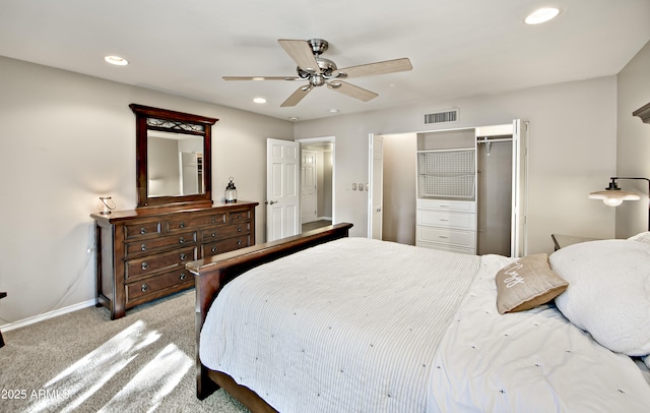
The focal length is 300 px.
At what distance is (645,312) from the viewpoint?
1.02 metres

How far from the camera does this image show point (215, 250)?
3857 mm

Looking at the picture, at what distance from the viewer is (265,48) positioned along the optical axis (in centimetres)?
246

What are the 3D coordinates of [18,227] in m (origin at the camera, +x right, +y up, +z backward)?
(-2.88, -0.20, -2.78)

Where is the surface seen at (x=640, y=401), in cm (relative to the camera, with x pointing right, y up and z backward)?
(89, -55, -84)

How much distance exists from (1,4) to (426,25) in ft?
9.10

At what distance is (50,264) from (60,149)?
1.18 metres

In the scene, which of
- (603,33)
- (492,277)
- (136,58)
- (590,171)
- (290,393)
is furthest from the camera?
(590,171)

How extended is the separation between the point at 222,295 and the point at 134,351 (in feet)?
4.30

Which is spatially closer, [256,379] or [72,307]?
[256,379]

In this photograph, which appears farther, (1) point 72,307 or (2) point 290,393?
(1) point 72,307

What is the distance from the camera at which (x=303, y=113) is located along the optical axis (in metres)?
4.93

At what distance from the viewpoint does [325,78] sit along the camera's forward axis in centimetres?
238

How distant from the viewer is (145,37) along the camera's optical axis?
2293mm

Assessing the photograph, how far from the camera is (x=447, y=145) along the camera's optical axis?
4.78 metres

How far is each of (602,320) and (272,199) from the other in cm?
440

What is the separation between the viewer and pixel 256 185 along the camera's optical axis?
16.5 feet

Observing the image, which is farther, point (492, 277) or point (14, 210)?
point (14, 210)

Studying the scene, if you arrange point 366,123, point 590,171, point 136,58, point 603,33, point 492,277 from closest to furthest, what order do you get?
point 492,277 < point 603,33 < point 136,58 < point 590,171 < point 366,123

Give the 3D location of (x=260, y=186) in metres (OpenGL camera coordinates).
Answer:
(-1.11, 0.34, -5.09)

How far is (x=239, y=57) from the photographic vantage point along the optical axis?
2650 millimetres

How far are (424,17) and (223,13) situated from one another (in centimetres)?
135

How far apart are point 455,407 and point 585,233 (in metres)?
3.47
